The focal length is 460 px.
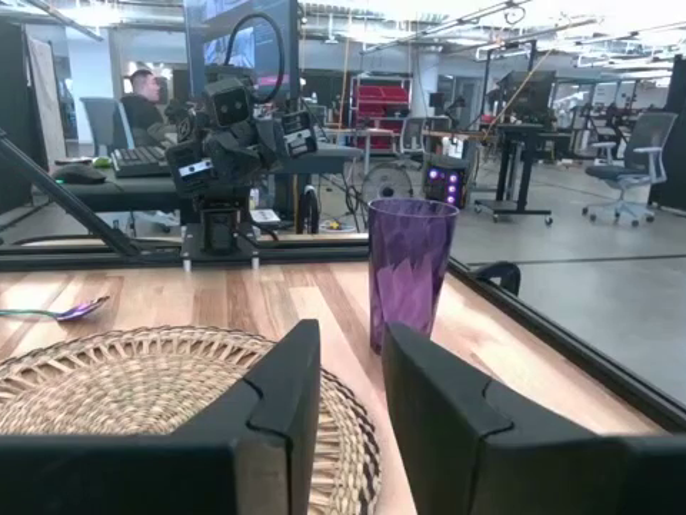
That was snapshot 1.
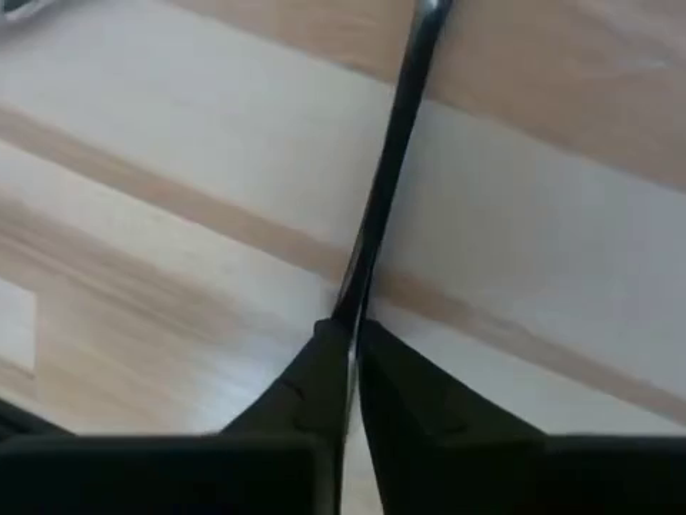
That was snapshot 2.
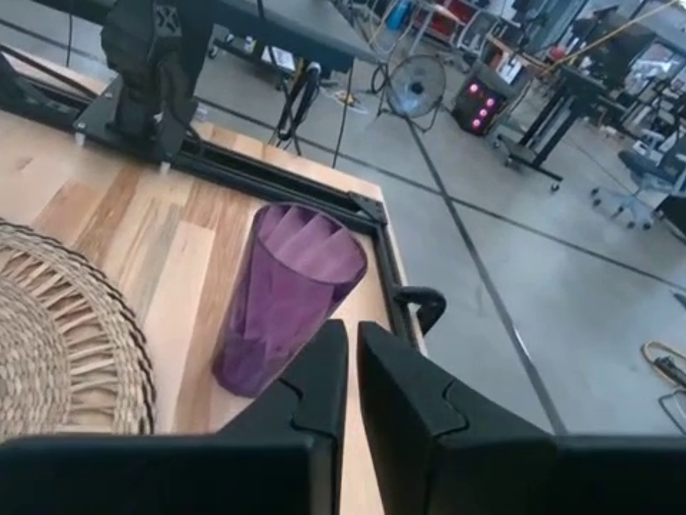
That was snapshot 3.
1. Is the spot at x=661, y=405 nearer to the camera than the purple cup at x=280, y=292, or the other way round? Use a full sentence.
Comparing how far the purple cup at x=280, y=292 and the spot at x=661, y=405 are from the camera, the nearer is the purple cup at x=280, y=292.
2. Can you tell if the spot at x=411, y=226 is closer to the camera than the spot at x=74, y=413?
no
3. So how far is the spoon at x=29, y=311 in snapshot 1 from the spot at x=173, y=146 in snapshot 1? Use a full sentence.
The 3D distance between the spoon at x=29, y=311 in snapshot 1 and the spot at x=173, y=146 in snapshot 1 comes to 27.2 cm.
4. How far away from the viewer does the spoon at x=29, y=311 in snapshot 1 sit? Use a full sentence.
Relative to the camera, the spoon at x=29, y=311 in snapshot 1 sits at a depth of 54.1 cm.
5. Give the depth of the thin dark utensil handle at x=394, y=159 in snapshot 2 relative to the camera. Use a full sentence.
The camera is separated from the thin dark utensil handle at x=394, y=159 in snapshot 2 by 8.6 cm.
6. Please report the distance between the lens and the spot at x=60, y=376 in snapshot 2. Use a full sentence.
The spot at x=60, y=376 in snapshot 2 has a depth from the camera of 13.9 cm.
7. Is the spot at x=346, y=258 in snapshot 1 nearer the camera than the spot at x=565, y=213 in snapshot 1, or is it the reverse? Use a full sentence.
Of the spot at x=346, y=258 in snapshot 1 and the spot at x=565, y=213 in snapshot 1, the camera is closer to the spot at x=346, y=258 in snapshot 1.
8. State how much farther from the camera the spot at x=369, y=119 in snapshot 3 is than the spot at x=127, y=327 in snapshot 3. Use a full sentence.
Depth-wise, the spot at x=369, y=119 in snapshot 3 exceeds the spot at x=127, y=327 in snapshot 3 by 343.8 cm.
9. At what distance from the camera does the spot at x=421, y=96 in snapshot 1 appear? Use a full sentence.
The estimated depth of the spot at x=421, y=96 in snapshot 1 from the camera is 567.7 cm.
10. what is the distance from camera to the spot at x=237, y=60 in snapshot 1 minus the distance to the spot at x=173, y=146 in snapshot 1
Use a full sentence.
Relative to the camera, the spot at x=237, y=60 in snapshot 1 is deeper than the spot at x=173, y=146 in snapshot 1 by 60.4 cm.
